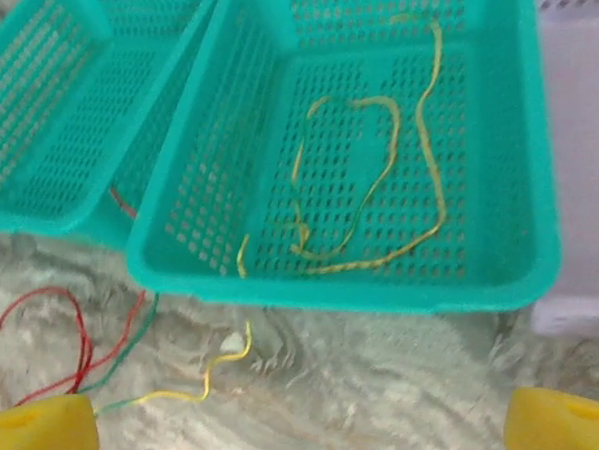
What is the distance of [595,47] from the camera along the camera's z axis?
0.45 metres

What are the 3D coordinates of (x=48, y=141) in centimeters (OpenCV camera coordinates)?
(-29.1, -9.7, 58.3)

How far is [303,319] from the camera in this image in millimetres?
393

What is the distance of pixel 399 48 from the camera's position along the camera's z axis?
1.675 feet

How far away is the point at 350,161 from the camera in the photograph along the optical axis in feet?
1.49

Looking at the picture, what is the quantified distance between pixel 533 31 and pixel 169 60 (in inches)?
11.24

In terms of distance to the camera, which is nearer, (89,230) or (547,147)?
(547,147)

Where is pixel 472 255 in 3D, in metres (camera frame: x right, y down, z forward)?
(0.129, 0.023, 0.379)

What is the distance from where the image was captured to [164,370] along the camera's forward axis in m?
0.40

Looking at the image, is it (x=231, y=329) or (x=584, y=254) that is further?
(x=231, y=329)

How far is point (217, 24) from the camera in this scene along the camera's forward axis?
44.2 cm

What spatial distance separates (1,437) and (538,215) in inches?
10.45

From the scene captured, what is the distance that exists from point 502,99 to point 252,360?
10.70 inches

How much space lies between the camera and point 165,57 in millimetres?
608

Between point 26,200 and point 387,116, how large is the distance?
39.0 centimetres

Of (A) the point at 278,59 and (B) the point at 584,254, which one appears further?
(A) the point at 278,59

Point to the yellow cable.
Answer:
(372, 185)

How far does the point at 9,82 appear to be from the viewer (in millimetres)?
551
